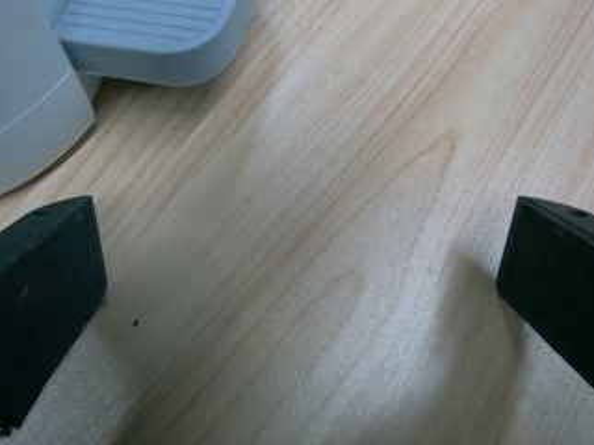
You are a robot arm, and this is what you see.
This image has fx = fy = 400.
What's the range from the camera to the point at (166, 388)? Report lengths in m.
Around 0.086 meters.
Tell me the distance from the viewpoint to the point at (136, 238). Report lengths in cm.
Depth: 9.8 centimeters.
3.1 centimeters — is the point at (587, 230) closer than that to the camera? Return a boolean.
false
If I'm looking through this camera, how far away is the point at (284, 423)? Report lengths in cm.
That's 8.5 centimeters.
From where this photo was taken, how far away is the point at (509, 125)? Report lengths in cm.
Its depth is about 11.8 centimeters.
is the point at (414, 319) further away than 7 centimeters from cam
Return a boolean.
true
